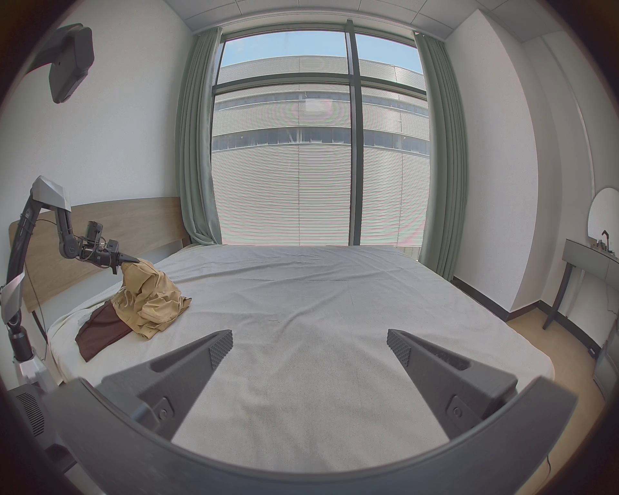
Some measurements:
Operator: Which is at a greater distance from the camera, the point at 294,151 or the point at 321,302?
Robot: The point at 294,151.
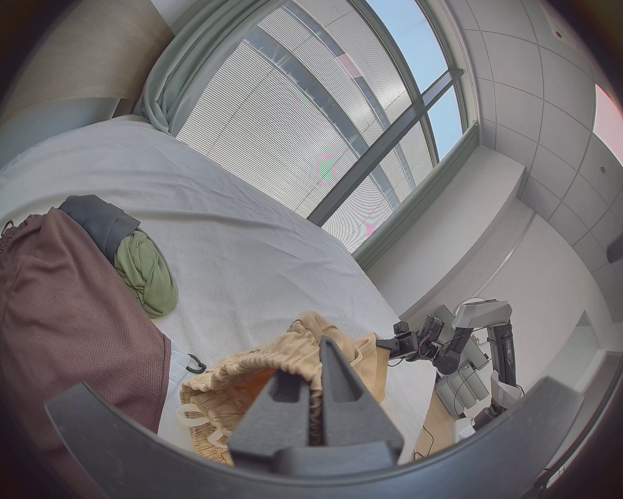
Operator: Which is at a greater distance from the camera, the point at 392,156 or the point at 240,274?
Robot: The point at 392,156.
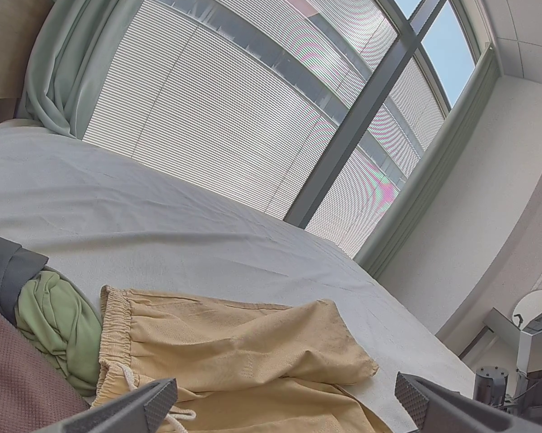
Operator: Which is at a greater distance from the camera, the point at 127,113 or the point at 123,382?
Robot: The point at 127,113.
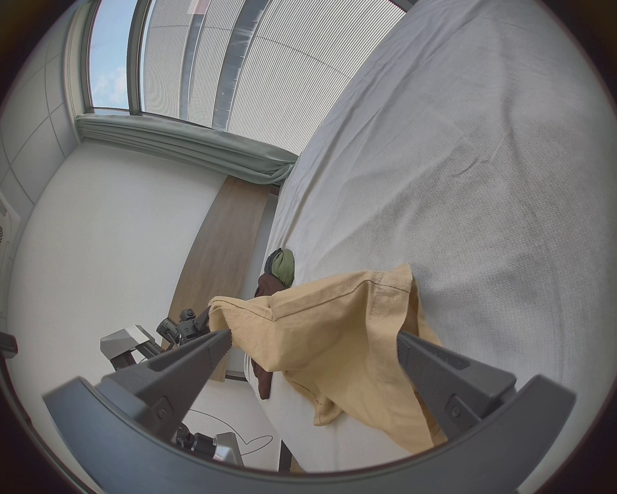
Operator: Which is at a greater distance from the camera, the point at 238,361 or the point at 199,249?
Robot: The point at 199,249.
